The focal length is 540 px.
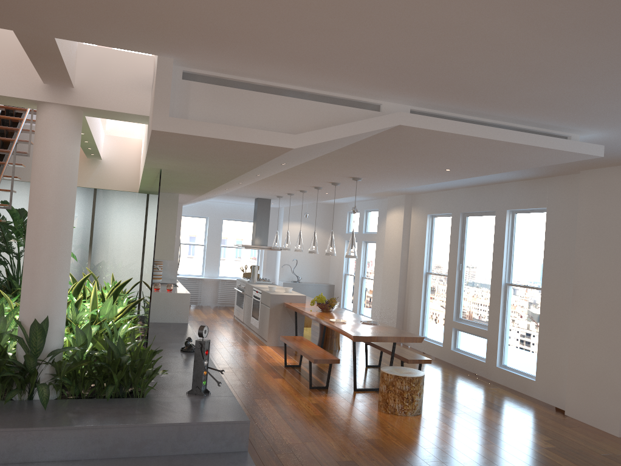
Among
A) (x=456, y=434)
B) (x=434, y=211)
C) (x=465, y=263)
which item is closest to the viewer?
(x=456, y=434)

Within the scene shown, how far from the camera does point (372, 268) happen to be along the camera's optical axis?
1149 centimetres

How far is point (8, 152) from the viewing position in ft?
20.9

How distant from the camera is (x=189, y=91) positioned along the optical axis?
3364 millimetres

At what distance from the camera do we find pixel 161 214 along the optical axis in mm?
7848

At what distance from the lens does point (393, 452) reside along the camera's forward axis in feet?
14.6

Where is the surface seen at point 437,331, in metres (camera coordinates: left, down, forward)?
(-2.08, 1.62, 8.86)

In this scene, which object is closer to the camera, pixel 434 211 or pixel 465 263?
pixel 465 263

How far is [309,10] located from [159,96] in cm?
119

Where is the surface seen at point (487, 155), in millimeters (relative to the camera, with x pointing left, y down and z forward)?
(-1488, -655, 4542)

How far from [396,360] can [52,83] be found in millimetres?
6129

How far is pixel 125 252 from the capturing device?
27.3 feet

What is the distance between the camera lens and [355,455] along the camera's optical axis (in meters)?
4.32

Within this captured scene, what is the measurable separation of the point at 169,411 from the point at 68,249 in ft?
4.78

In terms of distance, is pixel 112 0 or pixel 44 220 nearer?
pixel 112 0

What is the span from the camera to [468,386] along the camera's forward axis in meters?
6.90

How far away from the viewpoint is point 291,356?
7953 mm

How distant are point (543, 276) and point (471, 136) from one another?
3421 millimetres

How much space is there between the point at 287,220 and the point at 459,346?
19.9ft

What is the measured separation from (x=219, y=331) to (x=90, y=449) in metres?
6.11

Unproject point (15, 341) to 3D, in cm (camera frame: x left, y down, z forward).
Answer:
(236, 87, 431)

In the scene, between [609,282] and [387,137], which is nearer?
[387,137]

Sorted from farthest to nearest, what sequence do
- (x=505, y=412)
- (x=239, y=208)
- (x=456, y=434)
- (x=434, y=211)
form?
(x=239, y=208) > (x=434, y=211) > (x=505, y=412) > (x=456, y=434)
